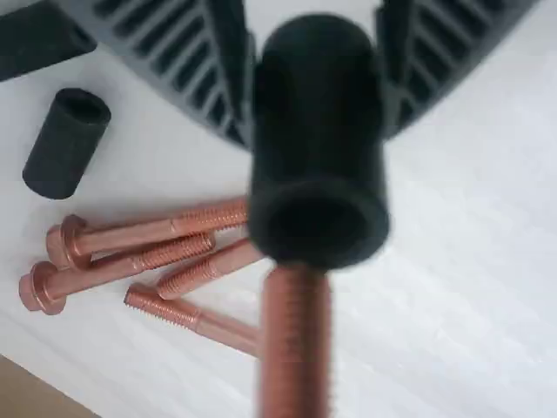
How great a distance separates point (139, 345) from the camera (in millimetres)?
251

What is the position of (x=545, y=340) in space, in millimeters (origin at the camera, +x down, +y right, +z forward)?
(75, 149, 216)

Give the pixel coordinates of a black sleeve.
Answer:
(318,166)

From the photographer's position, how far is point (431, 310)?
0.775 ft

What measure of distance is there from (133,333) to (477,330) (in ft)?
0.685

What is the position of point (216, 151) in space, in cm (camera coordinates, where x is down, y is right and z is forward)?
(-3.7, -4.1, 28.5)

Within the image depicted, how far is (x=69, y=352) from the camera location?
0.842 feet

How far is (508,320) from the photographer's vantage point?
0.226 m

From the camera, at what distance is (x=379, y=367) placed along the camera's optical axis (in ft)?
0.726

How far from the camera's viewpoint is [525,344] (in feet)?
0.711

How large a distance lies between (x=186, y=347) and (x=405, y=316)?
134 mm

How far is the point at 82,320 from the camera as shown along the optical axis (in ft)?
0.880

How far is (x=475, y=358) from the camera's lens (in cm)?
21.7

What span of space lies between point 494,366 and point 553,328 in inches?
1.65

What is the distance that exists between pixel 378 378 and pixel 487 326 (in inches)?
2.74
